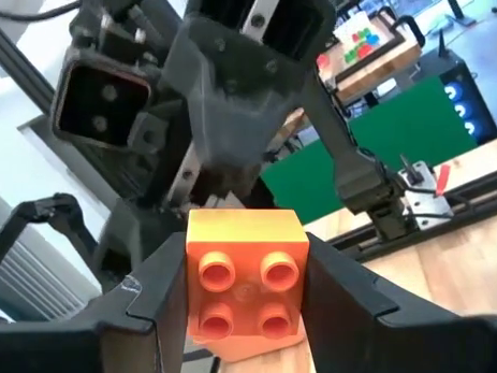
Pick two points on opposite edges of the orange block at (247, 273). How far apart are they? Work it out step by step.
Real span ≈ 3.5 cm
Endpoints: (247, 210), (247, 335)
Span in the image = 335 - 210 = 125 px
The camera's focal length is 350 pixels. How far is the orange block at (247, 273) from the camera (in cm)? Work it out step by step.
Depth = focal length · real span / span in the image = 350 · 3.5 / 125 = 9.8 cm
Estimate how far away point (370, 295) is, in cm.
6.7
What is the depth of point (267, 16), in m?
0.15
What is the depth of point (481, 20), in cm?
334.7
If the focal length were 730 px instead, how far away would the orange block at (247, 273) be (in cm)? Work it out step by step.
Depth = focal length · real span / span in the image = 730 · 3.5 / 125 = 20.4 cm
